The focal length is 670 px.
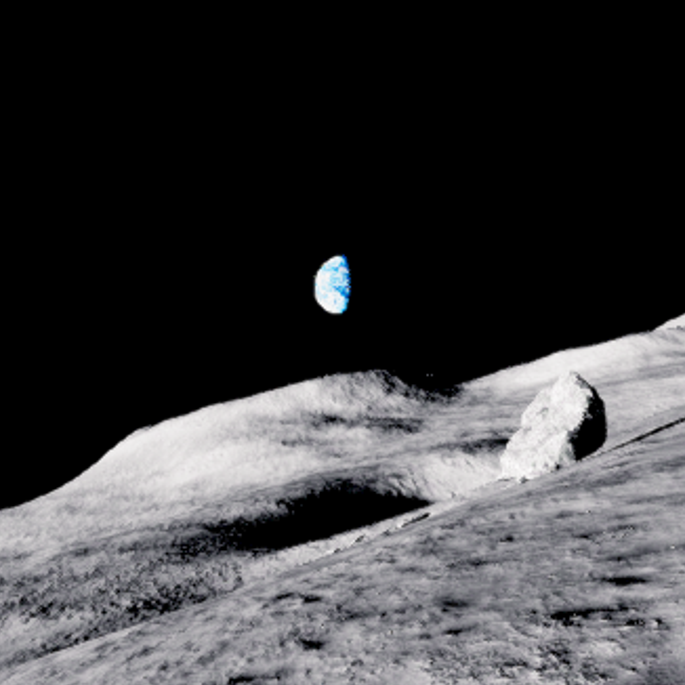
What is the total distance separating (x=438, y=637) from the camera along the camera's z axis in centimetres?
717

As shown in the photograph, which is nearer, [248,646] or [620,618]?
[620,618]

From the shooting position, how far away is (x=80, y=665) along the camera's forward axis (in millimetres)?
15152

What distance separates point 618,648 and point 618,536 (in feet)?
14.8

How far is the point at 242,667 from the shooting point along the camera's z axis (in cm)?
860

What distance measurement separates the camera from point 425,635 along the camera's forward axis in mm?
7415

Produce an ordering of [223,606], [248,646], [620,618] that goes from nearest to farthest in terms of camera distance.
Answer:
1. [620,618]
2. [248,646]
3. [223,606]

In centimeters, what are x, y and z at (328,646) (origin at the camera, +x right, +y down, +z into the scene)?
(-16, 399, 831)

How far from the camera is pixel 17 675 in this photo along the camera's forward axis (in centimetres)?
2257

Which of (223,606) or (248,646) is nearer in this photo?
(248,646)

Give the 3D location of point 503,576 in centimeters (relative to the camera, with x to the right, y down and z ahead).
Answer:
(236, 347, 926)

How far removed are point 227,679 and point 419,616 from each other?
2548 mm

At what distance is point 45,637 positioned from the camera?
64.7 m

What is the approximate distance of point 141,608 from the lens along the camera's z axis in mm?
69035

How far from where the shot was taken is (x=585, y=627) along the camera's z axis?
19.9 ft

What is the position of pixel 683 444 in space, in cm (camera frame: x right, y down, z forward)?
(995, 307, 1845)

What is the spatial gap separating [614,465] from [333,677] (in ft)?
48.9

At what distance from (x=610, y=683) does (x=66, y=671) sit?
551 inches

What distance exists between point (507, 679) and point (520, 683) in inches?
7.3

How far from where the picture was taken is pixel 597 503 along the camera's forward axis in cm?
1310

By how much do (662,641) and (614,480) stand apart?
1075 cm

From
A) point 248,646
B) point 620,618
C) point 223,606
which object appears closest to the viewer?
point 620,618
